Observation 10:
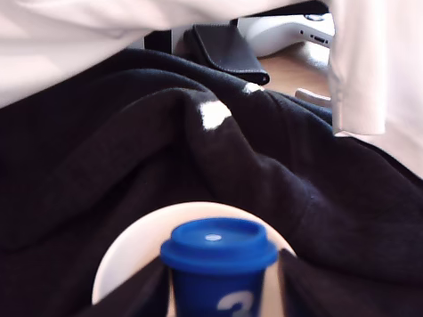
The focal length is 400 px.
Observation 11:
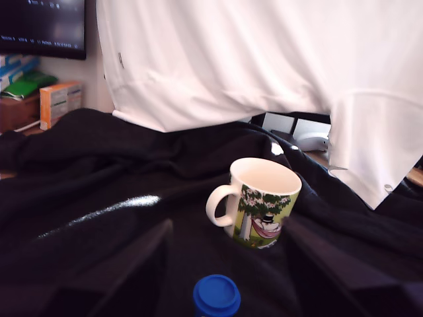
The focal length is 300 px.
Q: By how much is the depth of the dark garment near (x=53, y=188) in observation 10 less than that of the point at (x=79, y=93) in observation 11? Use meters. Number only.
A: 0.323
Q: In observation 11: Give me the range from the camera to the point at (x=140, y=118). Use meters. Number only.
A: 0.477
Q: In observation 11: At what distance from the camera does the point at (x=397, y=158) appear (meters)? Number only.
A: 0.460
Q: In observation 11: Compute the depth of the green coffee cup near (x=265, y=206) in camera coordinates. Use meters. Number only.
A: 0.307
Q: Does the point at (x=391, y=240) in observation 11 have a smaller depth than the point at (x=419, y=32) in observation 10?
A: No
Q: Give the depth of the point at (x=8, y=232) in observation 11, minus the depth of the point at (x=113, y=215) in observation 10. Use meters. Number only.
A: 0.051
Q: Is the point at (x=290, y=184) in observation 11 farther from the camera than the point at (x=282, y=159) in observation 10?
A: Yes
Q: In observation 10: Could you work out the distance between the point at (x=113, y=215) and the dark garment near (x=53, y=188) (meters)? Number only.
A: 0.042
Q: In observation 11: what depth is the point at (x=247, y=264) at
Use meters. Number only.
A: 0.317
